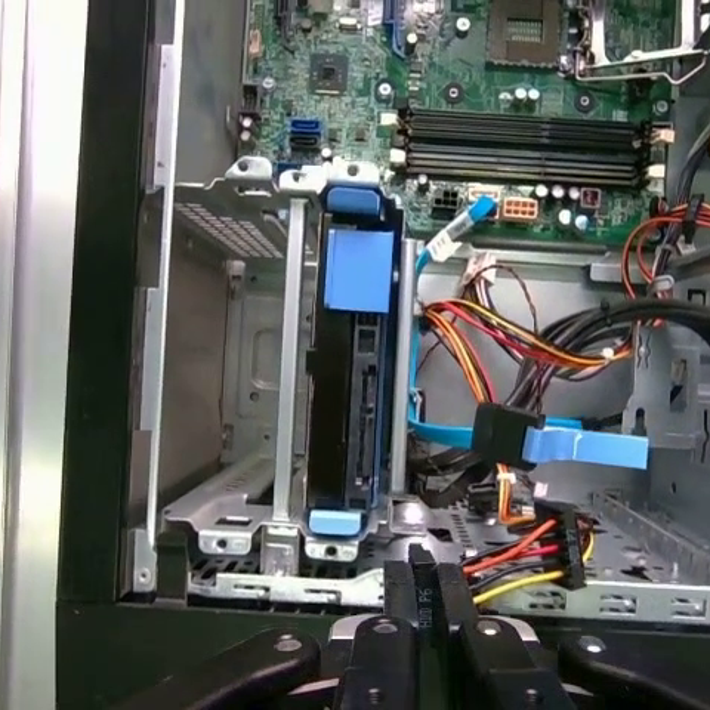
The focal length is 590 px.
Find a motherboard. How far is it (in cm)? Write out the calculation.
Pixel: (456, 95)
Opposite edges: (243, 109), (667, 125)
Apparent size = sqrt((667 - 243)^2 + (125 - 109)^2) = 424 px
Real size: about 23.7 cm
Distance = focal length * real size / apparent size = 590 * 23.7 / 424 = 33.0 cm
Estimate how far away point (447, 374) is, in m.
0.347
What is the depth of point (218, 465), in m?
0.333
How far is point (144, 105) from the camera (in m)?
0.178
